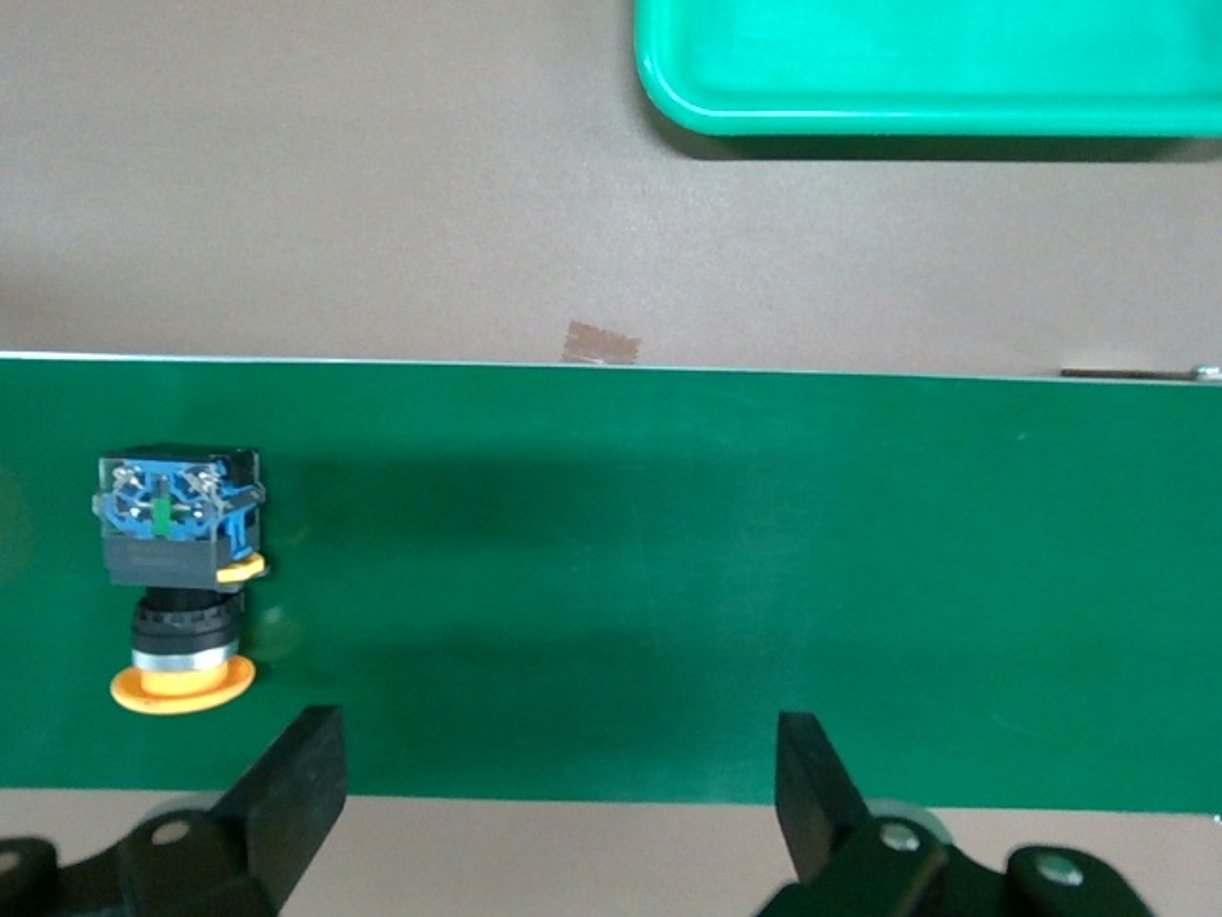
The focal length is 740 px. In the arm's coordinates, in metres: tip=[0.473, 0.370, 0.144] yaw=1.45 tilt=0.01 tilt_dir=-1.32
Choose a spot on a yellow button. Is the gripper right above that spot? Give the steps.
Yellow button: at (182, 574)
Spot straight below the gripper: (584, 613)
Error right in the image ≈ -0.119 m
Error up in the image ≈ 0.021 m
Image right, in the arm's axes = (cos(yaw), sin(yaw)) = (cos(1.45), sin(1.45)) = (0.121, 0.993)
Image up, in the arm's axes = (-sin(yaw), cos(yaw)) = (-0.993, 0.121)
Move = error right · image right + error up · image up = -0.119 · (0.121, 0.993) + 0.021 · (-0.993, 0.121) = (-0.035, -0.116) m
New position = tip + move = (0.473, 0.370) + (-0.035, -0.116) = (0.438, 0.254) m
Length of the move = √((-0.035)² + (-0.116)²) = 0.121 m
Lined up (within 0.02 m)? 0.121 ≥ 0.02, so no
